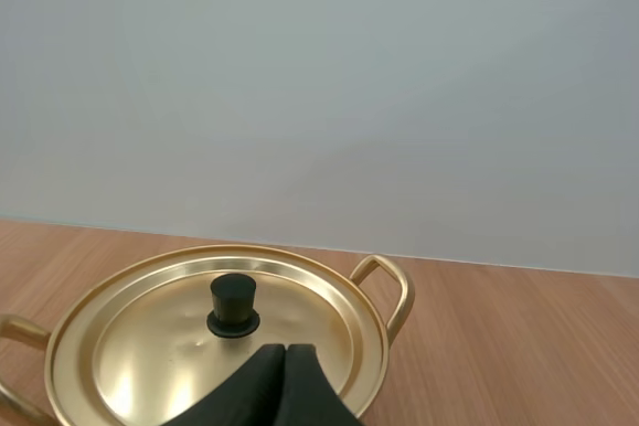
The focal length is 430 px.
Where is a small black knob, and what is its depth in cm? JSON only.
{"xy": [235, 306], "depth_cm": 20.9}
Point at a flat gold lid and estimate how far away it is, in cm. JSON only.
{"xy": [150, 341], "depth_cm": 21.3}
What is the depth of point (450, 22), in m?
0.34
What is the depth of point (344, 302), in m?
0.26
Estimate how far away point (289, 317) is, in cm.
24.1
